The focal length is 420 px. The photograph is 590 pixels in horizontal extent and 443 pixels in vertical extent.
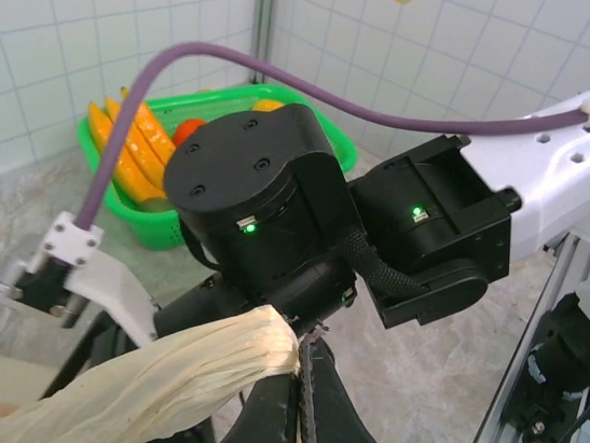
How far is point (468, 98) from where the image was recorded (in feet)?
2.447

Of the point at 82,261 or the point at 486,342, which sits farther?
the point at 486,342

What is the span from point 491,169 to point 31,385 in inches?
17.52

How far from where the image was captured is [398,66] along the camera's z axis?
0.798 meters

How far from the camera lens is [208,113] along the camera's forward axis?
28.49 inches

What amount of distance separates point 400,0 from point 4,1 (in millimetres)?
610

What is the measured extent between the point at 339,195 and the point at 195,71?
0.790 metres

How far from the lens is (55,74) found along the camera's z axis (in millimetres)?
645

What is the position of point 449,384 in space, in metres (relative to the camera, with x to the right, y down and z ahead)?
(0.183, 0.194, 0.505)

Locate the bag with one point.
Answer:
[132, 400]

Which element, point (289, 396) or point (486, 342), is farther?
point (486, 342)

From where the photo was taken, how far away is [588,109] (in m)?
0.207

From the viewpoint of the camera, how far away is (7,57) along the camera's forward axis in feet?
1.904

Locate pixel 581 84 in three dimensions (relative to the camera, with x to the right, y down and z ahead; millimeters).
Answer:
(433, -207, 632)

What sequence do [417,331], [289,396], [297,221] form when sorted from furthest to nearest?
1. [417,331]
2. [297,221]
3. [289,396]

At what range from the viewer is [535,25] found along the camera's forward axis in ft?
2.077

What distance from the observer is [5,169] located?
0.663m

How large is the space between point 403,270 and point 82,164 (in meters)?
0.636
